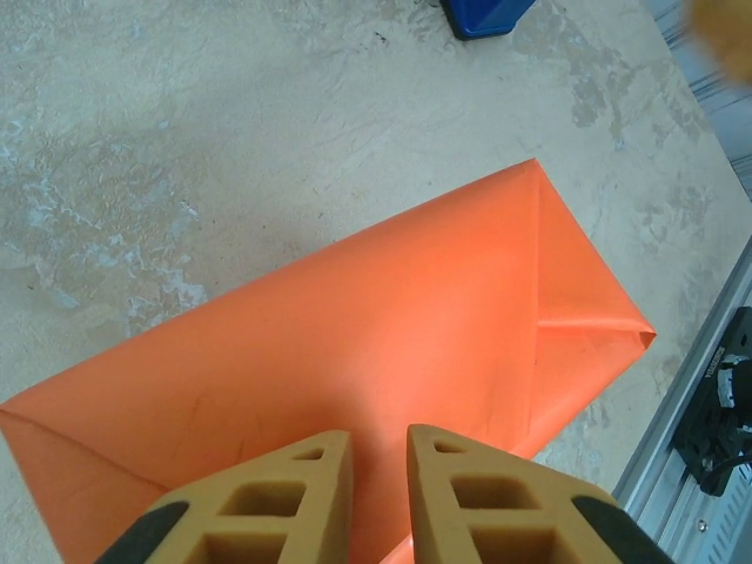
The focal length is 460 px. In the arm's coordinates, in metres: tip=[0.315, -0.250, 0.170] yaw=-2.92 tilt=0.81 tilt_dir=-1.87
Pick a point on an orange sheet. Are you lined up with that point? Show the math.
Orange sheet: pixel (471, 316)
Where the gripper would land if lowered vertically: (375, 446)
Offset right in the picture ≈ 0.025 m
Offset up in the picture ≈ 0.028 m
Picture right, in the arm's axes = (cos(yaw), sin(yaw)) = (cos(-2.92), sin(-2.92)) = (-0.976, -0.220)
Picture up, in the arm's axes = (-sin(yaw), cos(yaw)) = (0.220, -0.976)
Move = offset right × picture right + offset up × picture up = 0.025 × (-0.976, -0.220) + 0.028 × (0.220, -0.976) = (-0.018, -0.033) m
New position = tip + move = (0.315, -0.250) + (-0.018, -0.033) = (0.297, -0.283) m
Distance to move = √((-0.018)² + (-0.033)²) = 0.038 m
Lined up (within 0.02 m)? 0.038 ≥ 0.02, so no
